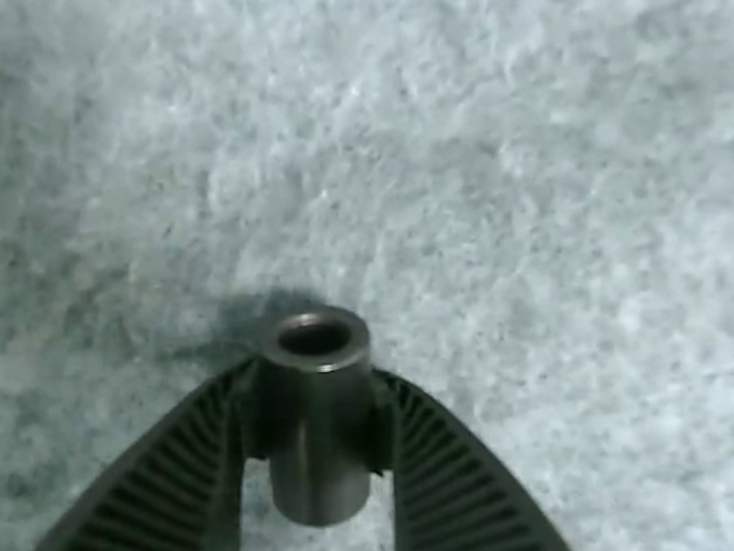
(1) Which is the far one, the dark sleeve at pixel <312, 437> or pixel <183, 166>?
Solution: Pixel <183, 166>.
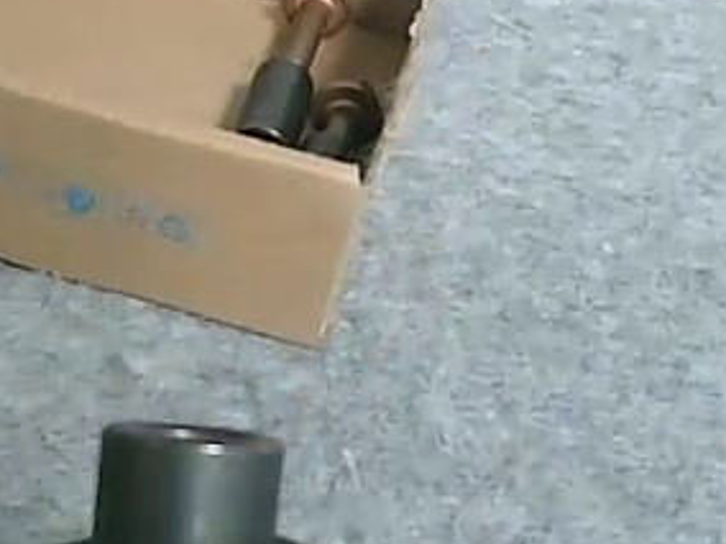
(2) Which is the far one, the box at pixel <29, 162> or pixel <139, 463>?
Solution: The box at pixel <29, 162>.
